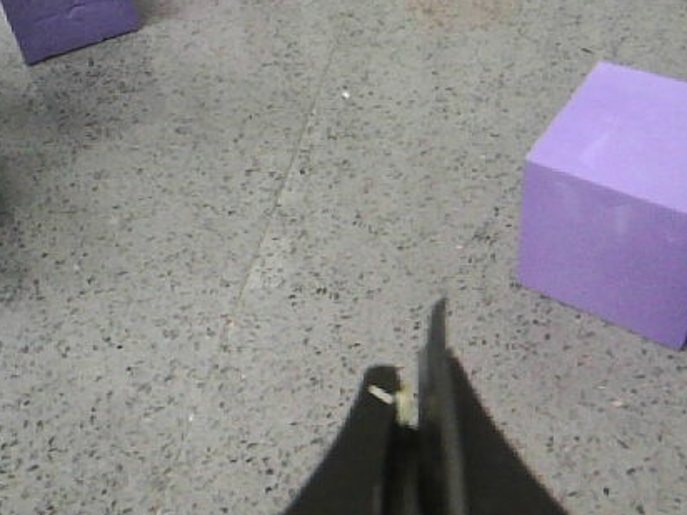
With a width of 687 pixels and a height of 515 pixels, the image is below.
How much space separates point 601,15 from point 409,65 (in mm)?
104

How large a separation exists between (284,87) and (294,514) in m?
0.323

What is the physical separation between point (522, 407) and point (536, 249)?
52 millimetres

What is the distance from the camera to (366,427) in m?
0.095

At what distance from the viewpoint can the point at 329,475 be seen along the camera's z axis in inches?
3.37

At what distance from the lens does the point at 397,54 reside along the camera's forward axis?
0.395 meters

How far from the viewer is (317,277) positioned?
0.302 metres

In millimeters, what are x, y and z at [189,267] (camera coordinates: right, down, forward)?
(-57, 3, 313)

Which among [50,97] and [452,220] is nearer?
[452,220]

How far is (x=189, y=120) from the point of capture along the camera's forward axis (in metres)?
0.374

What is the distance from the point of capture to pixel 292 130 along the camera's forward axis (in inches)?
14.24

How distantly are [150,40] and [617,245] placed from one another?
275 mm

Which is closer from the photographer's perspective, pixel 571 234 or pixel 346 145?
pixel 571 234

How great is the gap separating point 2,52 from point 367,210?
0.749 feet

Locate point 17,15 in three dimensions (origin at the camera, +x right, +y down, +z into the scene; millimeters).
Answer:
(-155, -115, 398)

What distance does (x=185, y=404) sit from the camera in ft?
0.893

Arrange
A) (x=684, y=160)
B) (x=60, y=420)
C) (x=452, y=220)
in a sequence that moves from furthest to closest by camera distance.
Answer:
(x=452, y=220) → (x=60, y=420) → (x=684, y=160)

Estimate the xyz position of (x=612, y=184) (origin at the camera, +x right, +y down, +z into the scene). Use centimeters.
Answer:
(7.9, -2.1, 23.5)

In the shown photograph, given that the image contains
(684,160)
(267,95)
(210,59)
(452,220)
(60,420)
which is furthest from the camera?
(210,59)

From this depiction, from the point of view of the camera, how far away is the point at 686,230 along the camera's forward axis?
0.228 m

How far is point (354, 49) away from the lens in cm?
40.1

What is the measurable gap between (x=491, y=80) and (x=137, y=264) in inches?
6.99

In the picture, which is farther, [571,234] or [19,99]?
[19,99]
